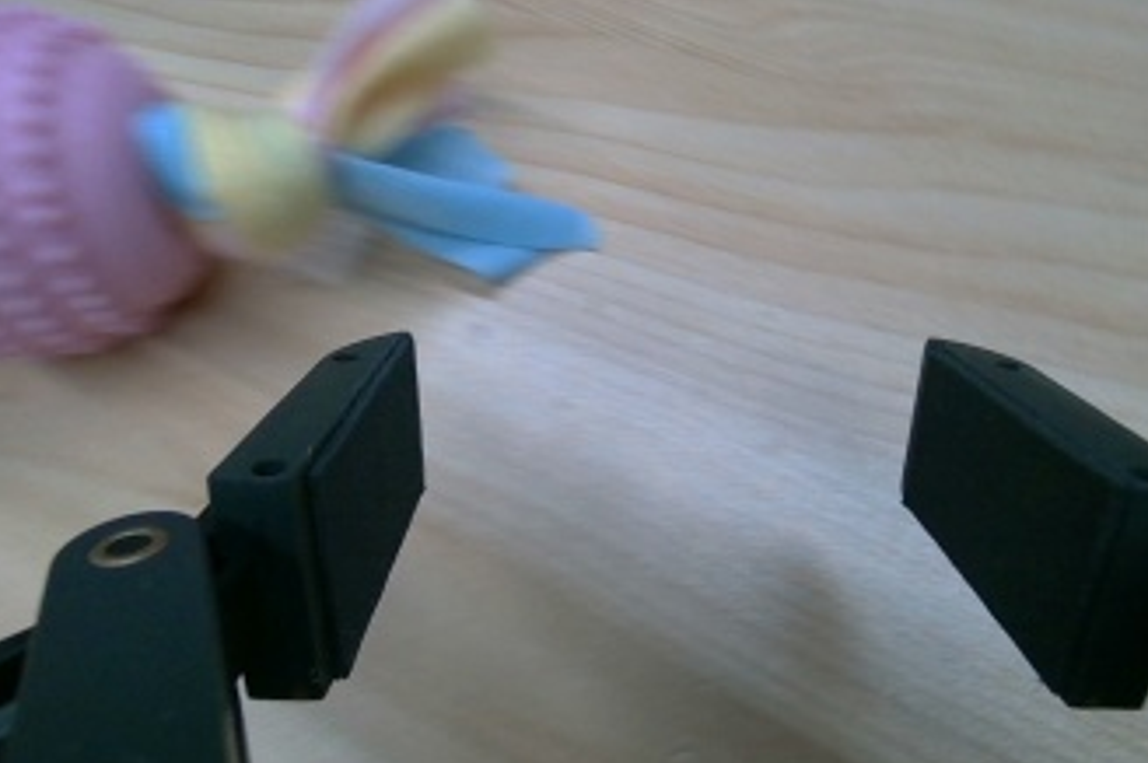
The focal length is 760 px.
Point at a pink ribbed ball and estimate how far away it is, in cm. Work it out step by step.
Position in the image: (33, 257)
Opposite edges: (33, 12), (33, 355)
Apparent size = 355 − 12 = 343 px
True size ≈ 5.3 cm
Depth = focal length × true size ÷ apparent size = 760 × 5.3 ÷ 343 = 11.7 cm
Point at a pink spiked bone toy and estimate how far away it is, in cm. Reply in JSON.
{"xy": [64, 190], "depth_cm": 10.9}
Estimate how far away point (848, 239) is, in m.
0.152
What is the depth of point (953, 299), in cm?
14.5
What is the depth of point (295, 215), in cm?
12.4
